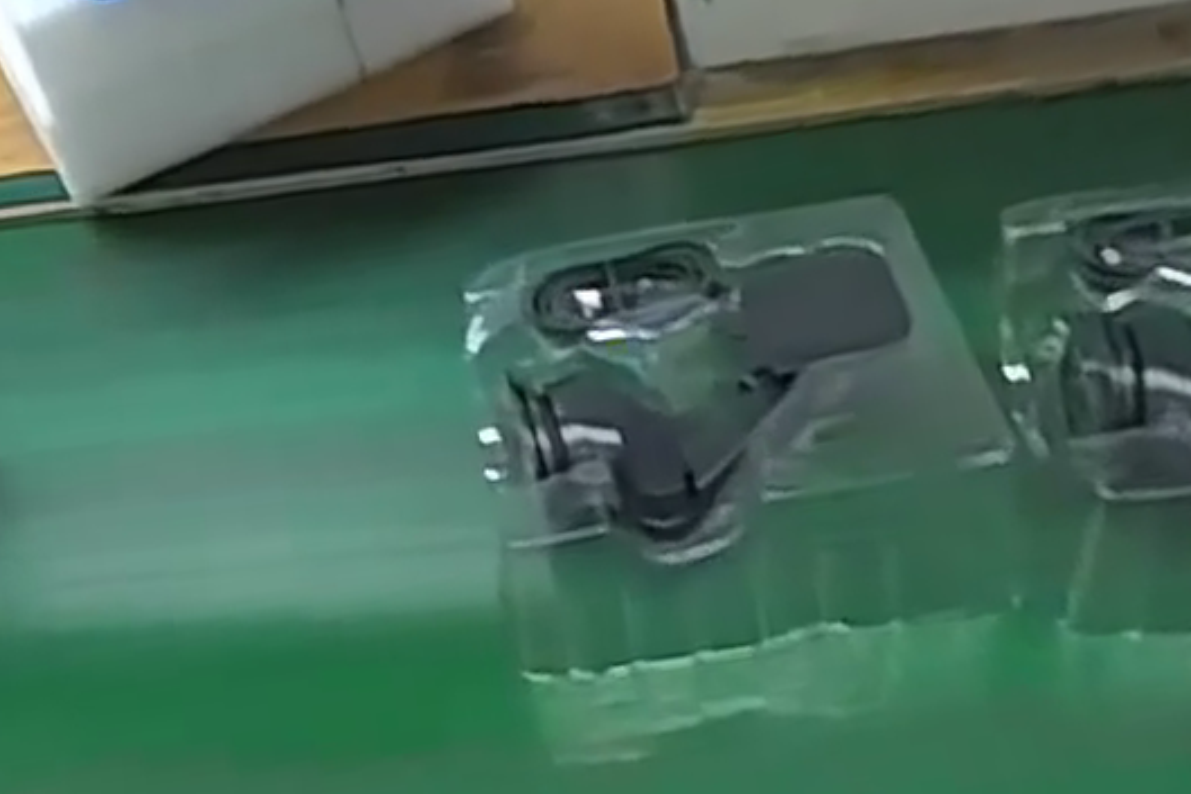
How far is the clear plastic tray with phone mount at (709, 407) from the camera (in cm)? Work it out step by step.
Edges: (485, 482), (998, 403)
True size ≈ 21.2 cm
Size in pixels = √((998 - 485)² + (482 - 403)²) = 519 px
Focal length ≈ 1540 px
Depth = focal length × true size / size in pixels = 1540 × 21.2 / 519 = 62.9 cm
